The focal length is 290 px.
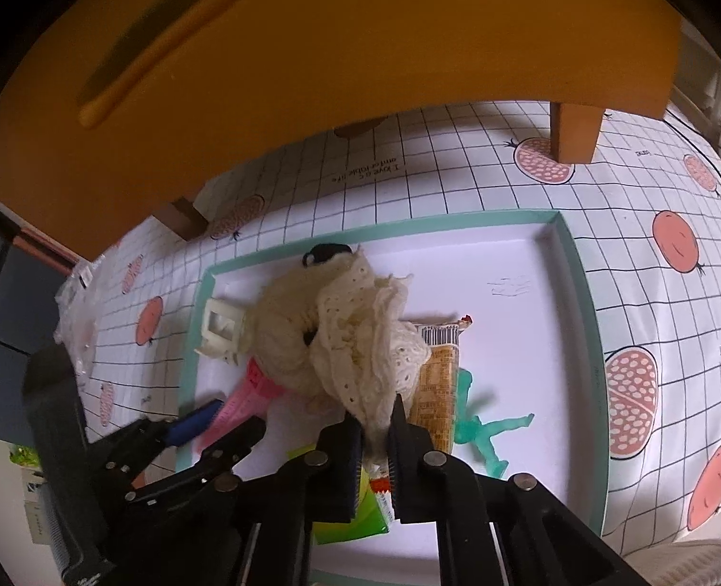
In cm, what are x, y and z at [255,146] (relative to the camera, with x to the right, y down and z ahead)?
(-4.5, -6.3, 10.8)

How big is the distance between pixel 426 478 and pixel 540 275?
0.158 m

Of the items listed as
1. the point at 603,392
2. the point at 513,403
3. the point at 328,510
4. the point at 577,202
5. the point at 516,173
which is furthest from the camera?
the point at 516,173

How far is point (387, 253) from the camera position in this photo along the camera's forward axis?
8.53 inches

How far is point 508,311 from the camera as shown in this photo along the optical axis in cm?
17.0

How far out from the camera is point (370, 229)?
201mm

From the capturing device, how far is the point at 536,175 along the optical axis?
208 mm

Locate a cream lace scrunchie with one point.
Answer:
[351,342]

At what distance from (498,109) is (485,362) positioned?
284 mm

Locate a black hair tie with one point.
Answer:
[325,253]

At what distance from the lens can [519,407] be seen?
144mm

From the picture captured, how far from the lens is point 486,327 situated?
0.561ft

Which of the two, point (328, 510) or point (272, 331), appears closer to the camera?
point (328, 510)

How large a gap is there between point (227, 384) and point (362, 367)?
162 millimetres

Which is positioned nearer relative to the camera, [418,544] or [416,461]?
[416,461]

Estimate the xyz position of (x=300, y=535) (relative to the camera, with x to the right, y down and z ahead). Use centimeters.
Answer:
(-1.4, 5.3, 4.7)

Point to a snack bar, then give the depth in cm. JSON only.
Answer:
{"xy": [435, 384], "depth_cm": 13.6}

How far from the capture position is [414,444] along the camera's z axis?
8.5 centimetres

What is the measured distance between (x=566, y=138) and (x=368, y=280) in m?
0.217

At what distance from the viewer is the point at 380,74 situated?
0.262 ft
